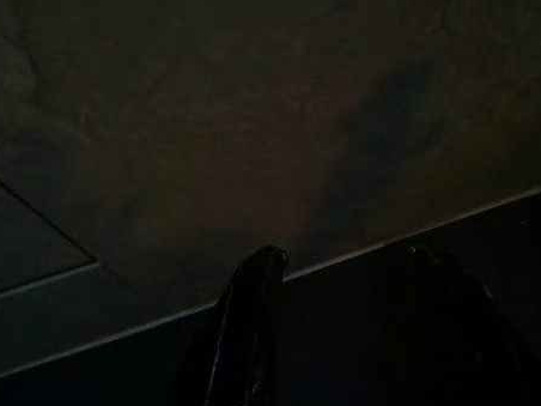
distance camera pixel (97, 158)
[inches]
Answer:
I'd say 12.1 inches.
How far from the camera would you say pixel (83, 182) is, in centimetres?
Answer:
The camera is 32.6 centimetres from pixel (83, 182).
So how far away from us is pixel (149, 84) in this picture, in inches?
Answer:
Depth: 10.5 inches.
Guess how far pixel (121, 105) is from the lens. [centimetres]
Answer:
It's 27.5 centimetres away.
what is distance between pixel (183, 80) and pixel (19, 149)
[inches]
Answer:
Approximately 3.8 inches.
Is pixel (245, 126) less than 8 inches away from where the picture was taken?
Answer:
no
